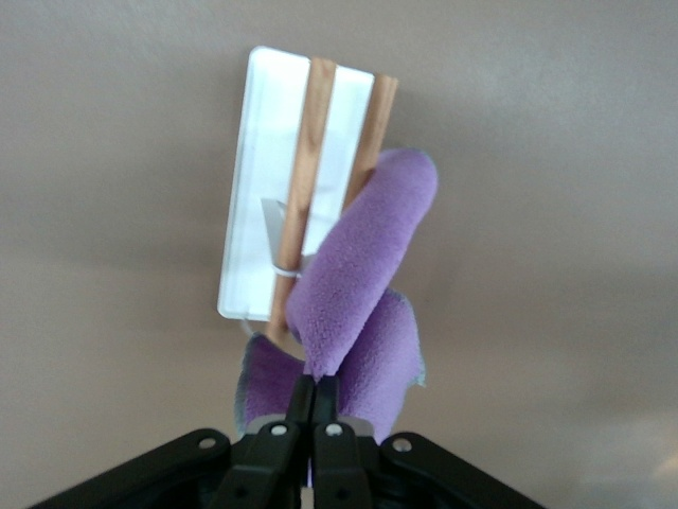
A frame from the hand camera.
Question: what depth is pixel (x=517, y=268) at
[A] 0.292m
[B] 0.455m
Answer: [B] 0.455m

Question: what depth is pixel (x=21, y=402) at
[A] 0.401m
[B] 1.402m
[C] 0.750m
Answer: [A] 0.401m

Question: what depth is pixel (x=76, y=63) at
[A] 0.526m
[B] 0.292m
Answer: [B] 0.292m

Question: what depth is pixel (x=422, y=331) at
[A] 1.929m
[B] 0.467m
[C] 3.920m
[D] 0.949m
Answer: [B] 0.467m

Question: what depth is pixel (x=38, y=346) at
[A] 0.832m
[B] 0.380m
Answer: [B] 0.380m

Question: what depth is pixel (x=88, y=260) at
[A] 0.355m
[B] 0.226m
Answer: [A] 0.355m

